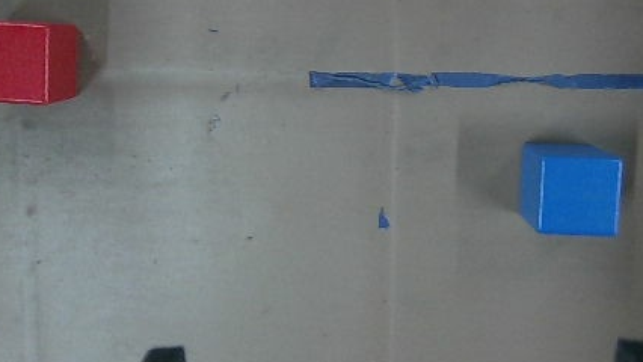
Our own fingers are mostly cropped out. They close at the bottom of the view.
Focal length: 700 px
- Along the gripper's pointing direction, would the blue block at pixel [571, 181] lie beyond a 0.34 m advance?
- no
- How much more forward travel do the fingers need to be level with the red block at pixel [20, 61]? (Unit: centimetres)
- 27.0 cm from the fingertips.
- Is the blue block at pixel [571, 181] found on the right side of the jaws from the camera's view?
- yes
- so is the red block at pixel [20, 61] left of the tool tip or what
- yes
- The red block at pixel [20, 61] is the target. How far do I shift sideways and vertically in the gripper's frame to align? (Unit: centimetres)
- Move 20.8 cm left and 5.6 cm up.
